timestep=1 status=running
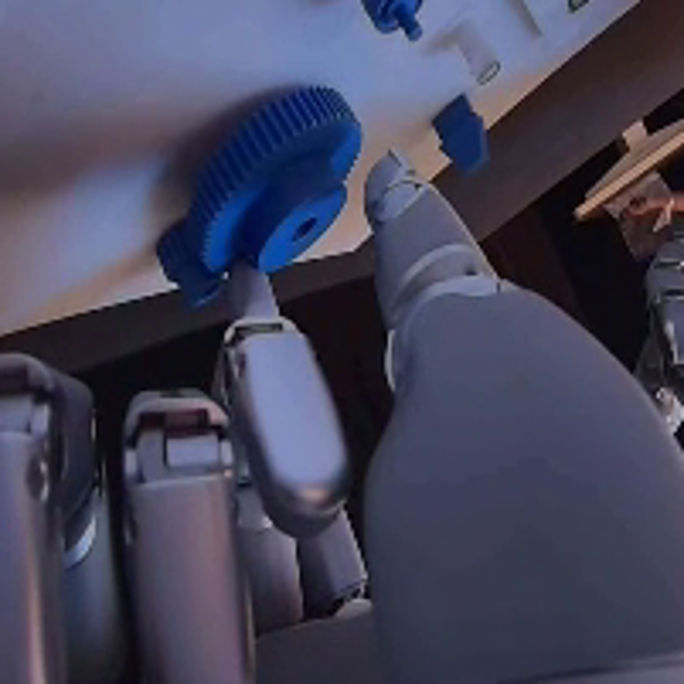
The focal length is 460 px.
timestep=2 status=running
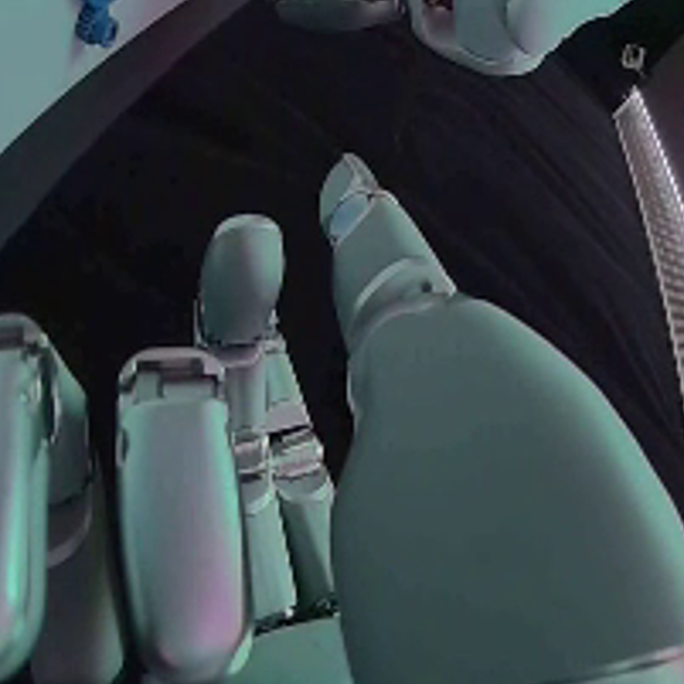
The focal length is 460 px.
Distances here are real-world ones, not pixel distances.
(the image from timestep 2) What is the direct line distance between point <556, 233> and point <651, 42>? Estimated: 1970 mm.
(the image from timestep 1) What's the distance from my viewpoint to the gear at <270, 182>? Its depth is about 129 mm.
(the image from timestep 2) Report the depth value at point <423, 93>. 1401 mm or so.
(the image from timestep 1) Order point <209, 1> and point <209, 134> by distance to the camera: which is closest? I'd say point <209, 1>.
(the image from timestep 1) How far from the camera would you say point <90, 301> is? Point <90, 301> sits about 159 mm away.
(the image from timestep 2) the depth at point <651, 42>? I'd estimate 2317 mm.
